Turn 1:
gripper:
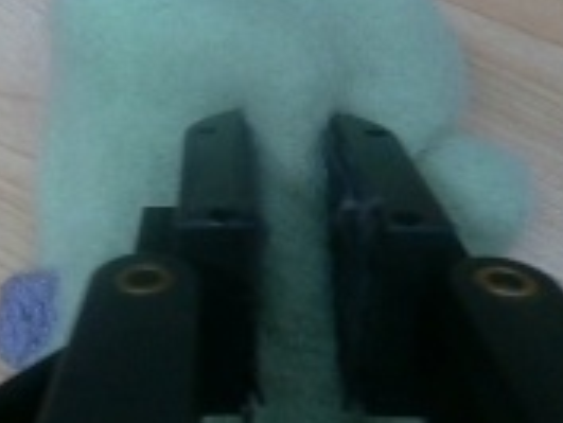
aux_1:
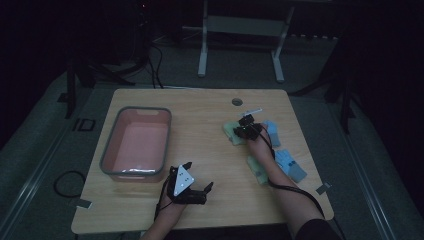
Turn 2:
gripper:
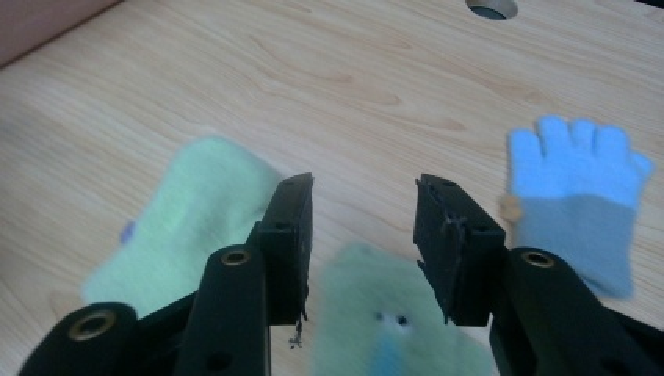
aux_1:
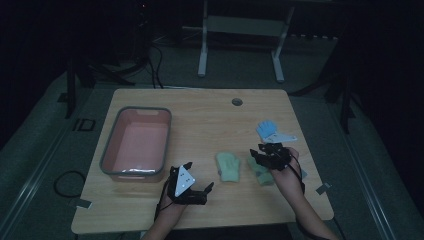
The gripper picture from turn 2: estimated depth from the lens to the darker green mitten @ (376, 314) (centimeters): 15.5
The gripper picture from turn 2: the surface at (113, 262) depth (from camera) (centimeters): 17.0
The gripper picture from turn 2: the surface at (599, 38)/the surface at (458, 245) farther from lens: surface at (599, 38)
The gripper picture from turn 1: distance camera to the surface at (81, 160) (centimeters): 9.5
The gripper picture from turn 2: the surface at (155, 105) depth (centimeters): 24.4
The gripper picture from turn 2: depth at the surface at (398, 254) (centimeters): 19.4
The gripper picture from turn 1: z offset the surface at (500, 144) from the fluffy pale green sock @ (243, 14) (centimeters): 3.2
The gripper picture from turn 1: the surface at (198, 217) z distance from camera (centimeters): 7.3
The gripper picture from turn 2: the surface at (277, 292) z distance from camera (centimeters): 7.7
